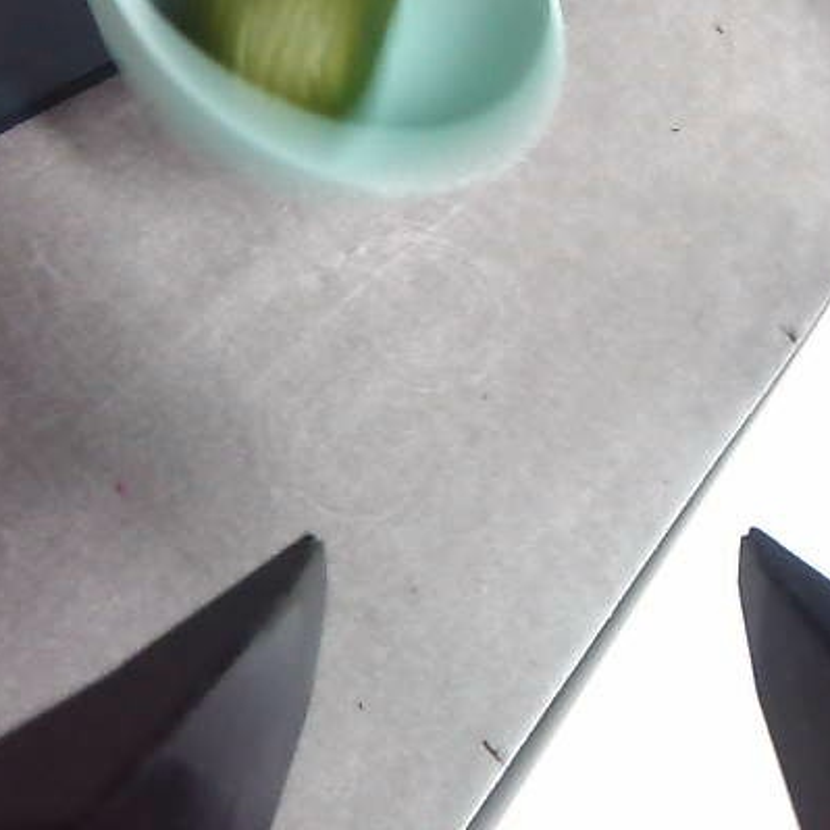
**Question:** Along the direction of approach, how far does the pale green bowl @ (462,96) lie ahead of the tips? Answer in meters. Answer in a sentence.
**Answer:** The approach-axis offset between the TCP and the pale green bowl is 0.203 m.

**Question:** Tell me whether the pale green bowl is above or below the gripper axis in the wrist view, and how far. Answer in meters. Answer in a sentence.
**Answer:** The vertical component of the pale green bowl's offset from the gripper axis, in the wrist image, is 0.036 m up.

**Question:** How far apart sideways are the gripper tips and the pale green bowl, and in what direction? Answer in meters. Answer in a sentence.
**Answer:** Taken left-right from the claw, the pale green bowl is located 0.024 m left.

